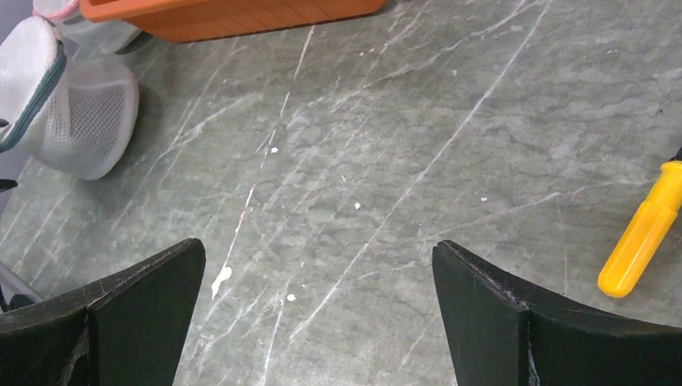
camera range to point (448, 33): 339 millimeters
depth reading for point (296, 6): 374 millimeters
point (644, 121) distance from lens: 254 millimeters
farther one between point (552, 34) and point (331, 68): point (331, 68)
Euclidean point (448, 33)–point (331, 68): 112 millimeters
point (539, 175) depth estimate: 274 millimeters
distance point (552, 34) to point (539, 175): 108 millimeters
